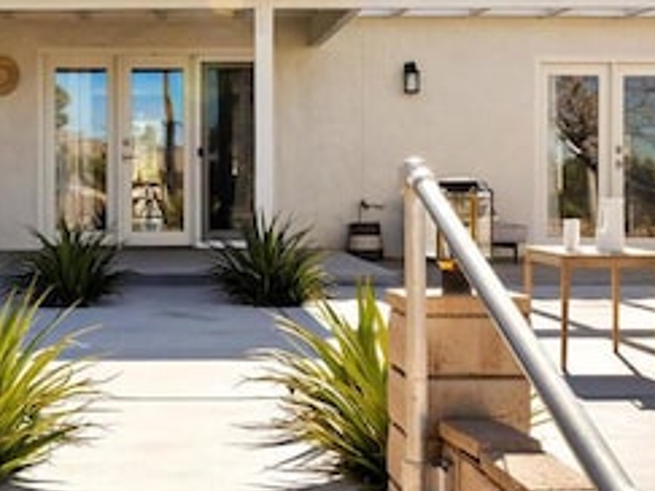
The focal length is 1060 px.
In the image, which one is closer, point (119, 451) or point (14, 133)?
point (119, 451)

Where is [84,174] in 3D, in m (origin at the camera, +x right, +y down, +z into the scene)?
(-2.58, -0.76, 11.04)

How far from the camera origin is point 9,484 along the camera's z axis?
3197 mm

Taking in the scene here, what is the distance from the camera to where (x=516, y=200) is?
37.6 ft

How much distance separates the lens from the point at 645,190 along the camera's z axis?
1168cm

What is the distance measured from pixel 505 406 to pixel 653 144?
9266mm

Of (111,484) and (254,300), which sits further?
(254,300)

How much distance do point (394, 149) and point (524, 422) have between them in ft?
27.5

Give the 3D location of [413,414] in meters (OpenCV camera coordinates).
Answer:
(0.22, 0.45, 2.91)

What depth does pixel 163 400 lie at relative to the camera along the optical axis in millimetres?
4389

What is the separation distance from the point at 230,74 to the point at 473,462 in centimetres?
900

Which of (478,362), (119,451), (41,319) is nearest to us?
(478,362)

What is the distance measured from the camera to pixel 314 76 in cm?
1111

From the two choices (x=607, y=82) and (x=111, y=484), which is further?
(x=607, y=82)

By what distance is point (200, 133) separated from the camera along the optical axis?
11.2m

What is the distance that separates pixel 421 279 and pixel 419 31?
8.68m

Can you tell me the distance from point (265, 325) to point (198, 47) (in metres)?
5.36

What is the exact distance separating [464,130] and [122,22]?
374cm

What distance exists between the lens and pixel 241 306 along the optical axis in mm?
7289

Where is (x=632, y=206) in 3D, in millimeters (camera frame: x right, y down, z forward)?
(3114, -421, 11638)

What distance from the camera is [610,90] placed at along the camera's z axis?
11.6m

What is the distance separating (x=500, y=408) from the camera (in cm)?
299

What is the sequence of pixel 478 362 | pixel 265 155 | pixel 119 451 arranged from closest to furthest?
pixel 478 362
pixel 119 451
pixel 265 155
